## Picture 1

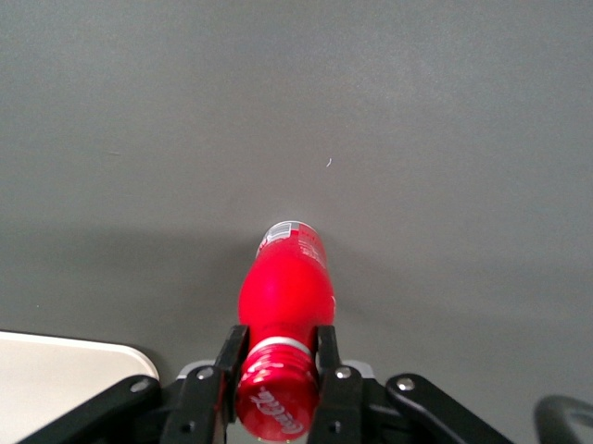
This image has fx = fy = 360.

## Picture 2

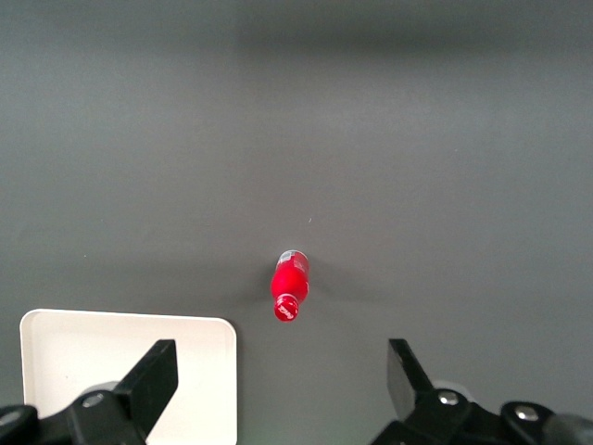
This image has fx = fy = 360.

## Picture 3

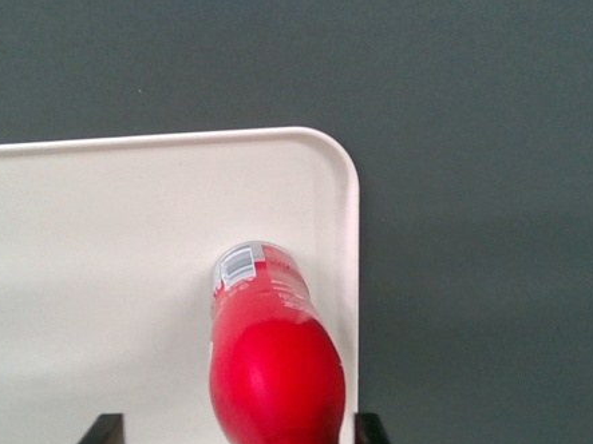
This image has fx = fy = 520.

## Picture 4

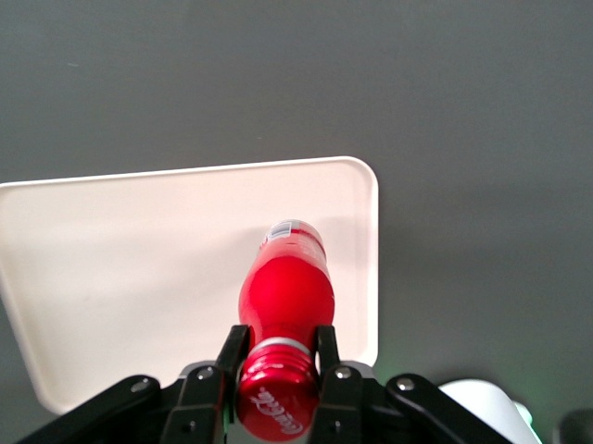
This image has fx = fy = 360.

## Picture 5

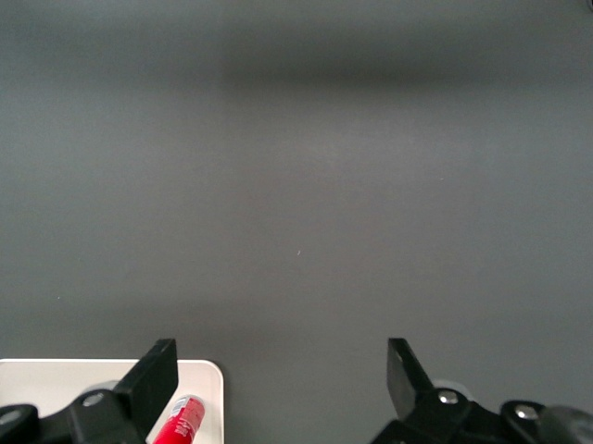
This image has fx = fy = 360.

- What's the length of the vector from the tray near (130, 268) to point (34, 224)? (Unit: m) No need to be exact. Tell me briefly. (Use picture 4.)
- Approximately 0.10 meters.
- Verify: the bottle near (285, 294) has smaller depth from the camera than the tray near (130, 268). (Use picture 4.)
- yes
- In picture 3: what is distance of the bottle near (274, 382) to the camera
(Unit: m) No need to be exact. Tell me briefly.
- Somewhere near 0.16 meters.
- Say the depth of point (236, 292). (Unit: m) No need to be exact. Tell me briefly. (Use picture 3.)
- Roughly 0.22 meters from the viewpoint.
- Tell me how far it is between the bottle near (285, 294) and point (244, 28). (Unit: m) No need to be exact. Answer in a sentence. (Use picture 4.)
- The distance is about 0.25 meters.
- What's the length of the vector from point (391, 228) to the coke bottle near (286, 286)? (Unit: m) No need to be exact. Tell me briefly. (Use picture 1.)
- Around 0.15 meters.
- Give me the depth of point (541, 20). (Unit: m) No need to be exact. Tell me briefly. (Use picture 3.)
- Depth: 0.29 meters.
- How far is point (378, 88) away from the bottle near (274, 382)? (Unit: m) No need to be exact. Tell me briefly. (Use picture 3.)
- Somewhere around 0.18 meters.
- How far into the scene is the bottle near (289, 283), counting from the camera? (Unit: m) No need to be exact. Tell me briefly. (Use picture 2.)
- Maybe 0.46 meters.
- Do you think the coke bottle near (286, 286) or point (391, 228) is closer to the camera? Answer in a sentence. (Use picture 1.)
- It looks like the coke bottle near (286, 286) is nearer.
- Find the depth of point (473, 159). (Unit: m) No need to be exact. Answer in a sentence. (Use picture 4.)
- It's 0.36 meters away.
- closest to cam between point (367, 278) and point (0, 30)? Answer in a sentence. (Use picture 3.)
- Point (0, 30) is in front.
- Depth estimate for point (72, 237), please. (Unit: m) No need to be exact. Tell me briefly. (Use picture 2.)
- Approximately 0.60 meters.
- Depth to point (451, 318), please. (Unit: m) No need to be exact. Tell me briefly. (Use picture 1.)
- Looks like 0.31 meters.
